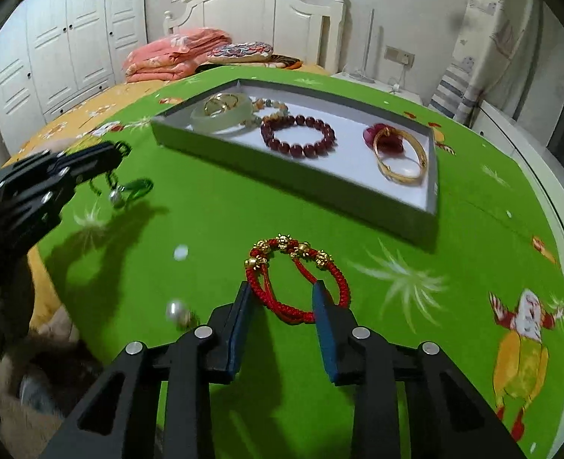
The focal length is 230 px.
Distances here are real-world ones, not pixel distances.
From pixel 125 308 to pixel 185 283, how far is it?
0.046 meters

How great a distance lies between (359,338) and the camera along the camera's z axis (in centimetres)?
6.8

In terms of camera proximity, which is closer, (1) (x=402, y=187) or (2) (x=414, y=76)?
(1) (x=402, y=187)

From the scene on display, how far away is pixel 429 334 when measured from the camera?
11.1 cm

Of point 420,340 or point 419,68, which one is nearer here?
point 420,340

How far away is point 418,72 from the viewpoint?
0.933 meters

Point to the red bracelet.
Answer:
(298, 276)

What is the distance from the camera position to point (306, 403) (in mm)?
91

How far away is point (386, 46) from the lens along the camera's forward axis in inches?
36.04

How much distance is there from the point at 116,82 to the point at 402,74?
2420 mm

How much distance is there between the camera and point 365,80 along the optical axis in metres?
1.035

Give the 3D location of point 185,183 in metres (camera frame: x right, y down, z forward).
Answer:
(-0.085, -0.040, 0.189)

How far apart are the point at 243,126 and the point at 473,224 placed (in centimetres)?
26.9

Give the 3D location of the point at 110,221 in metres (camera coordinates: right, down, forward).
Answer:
(-0.148, -0.008, 0.162)

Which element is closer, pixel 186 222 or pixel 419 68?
pixel 186 222

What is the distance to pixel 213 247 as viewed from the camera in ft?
0.489

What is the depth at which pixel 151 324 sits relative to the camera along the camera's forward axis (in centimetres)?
11.3

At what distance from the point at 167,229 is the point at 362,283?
14.0 centimetres
